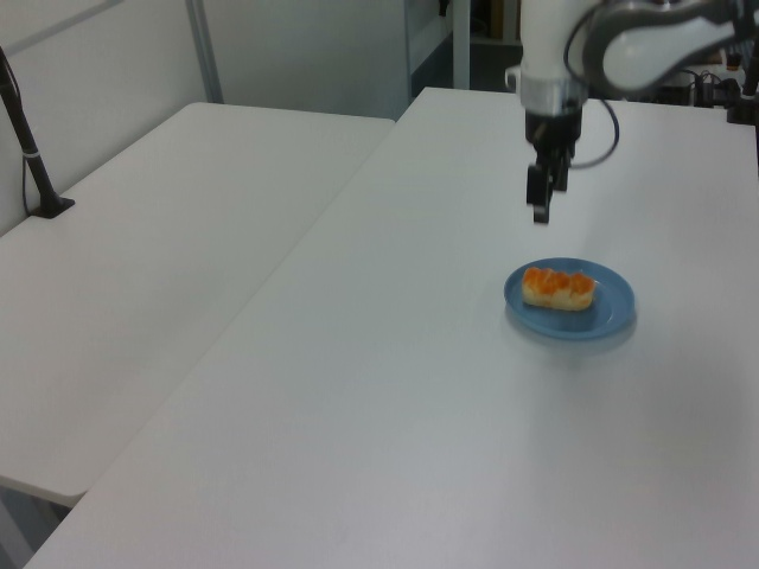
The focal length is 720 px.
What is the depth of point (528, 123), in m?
0.973
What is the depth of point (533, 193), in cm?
100.8
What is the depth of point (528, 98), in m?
0.940
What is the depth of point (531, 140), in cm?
98.0
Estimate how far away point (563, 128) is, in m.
0.951
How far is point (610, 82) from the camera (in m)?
0.805
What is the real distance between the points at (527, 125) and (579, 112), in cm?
7.0
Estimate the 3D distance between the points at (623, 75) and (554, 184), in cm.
22.5
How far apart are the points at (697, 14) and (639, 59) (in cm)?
6.9
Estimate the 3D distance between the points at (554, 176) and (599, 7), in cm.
23.2
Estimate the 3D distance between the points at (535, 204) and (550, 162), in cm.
5.9
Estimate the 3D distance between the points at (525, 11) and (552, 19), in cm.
3.6
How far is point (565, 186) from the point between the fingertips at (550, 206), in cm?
4.6
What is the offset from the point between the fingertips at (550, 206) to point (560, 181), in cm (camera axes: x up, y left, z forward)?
3.9, -1.8, 1.8
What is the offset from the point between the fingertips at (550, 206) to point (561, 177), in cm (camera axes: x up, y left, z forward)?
4.6, -1.9, 1.2
